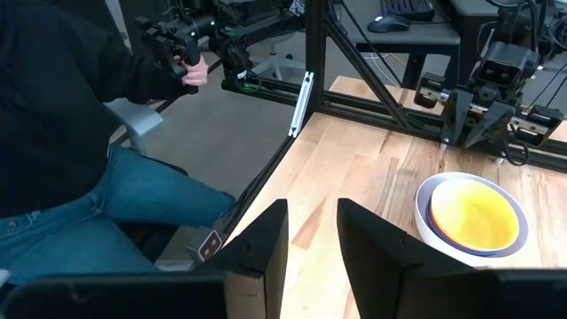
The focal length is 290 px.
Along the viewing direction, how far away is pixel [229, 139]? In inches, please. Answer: 89.1
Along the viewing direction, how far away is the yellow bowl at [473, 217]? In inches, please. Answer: 17.4
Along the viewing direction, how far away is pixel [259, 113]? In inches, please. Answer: 98.0
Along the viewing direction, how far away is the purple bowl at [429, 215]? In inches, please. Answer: 18.0
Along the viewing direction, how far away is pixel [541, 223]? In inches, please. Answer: 19.9
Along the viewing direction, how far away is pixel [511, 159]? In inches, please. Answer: 23.1
